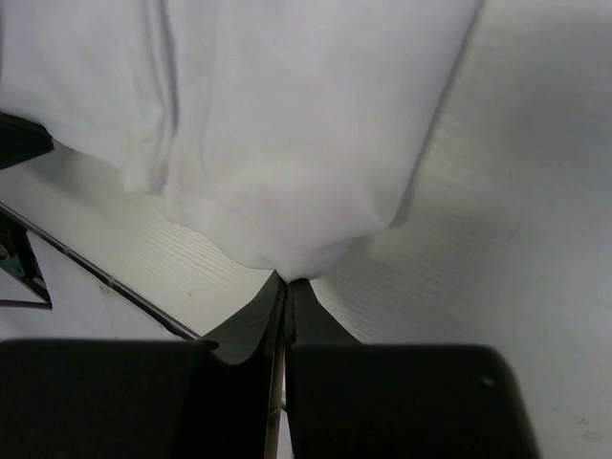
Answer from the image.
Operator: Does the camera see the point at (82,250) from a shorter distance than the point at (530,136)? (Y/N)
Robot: N
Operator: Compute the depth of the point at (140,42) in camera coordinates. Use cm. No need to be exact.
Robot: roughly 15 centimeters
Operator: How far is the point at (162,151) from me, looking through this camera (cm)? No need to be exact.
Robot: roughly 18 centimeters
